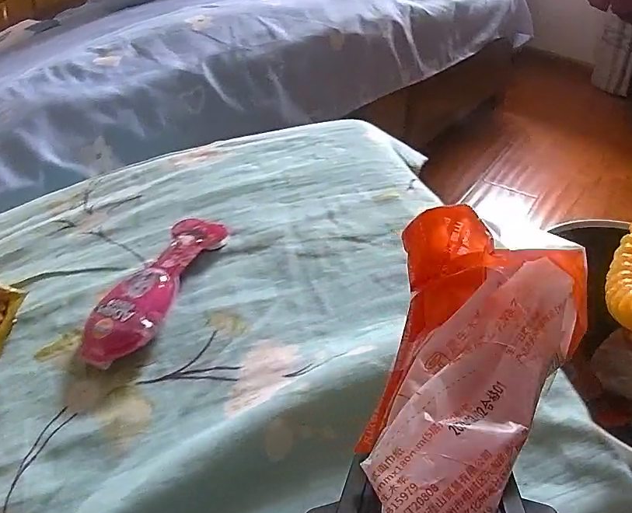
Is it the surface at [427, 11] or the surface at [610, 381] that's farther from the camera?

surface at [427, 11]

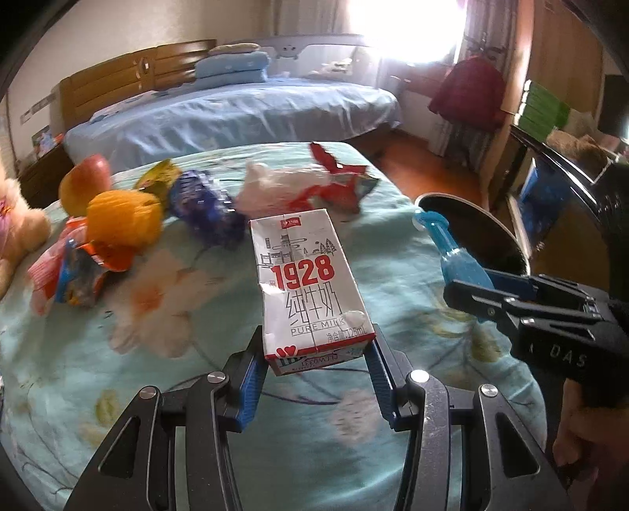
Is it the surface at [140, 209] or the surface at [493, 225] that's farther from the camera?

surface at [493, 225]

